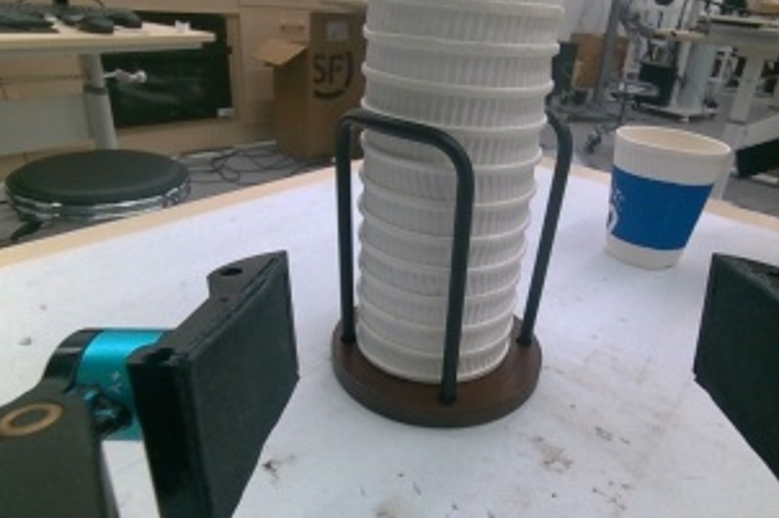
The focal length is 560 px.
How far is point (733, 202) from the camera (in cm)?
280.3
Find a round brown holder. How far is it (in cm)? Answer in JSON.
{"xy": [493, 395], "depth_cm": 25.6}
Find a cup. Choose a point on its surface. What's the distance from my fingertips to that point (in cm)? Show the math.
Where the fingertips would meet: at (494, 317), depth ~ 11.4 cm
Cup: at (671, 161), depth ~ 37.5 cm
Ahead = object depth - fingertip depth = 37.5 - 11.4 = 26.1 cm
Right of the fingertips ~ 14.2 cm
Down from the fingertips ~ -8.8 cm
Total distance = sqrt(ahead**2 + right**2 + down**2) = sqrt(26.1**2 + 14.2**2 + (-8.8)**2) = 31.0 cm
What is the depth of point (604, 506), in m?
0.219
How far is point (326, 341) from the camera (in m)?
0.301
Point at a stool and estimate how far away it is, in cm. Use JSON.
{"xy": [94, 184], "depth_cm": 104.2}
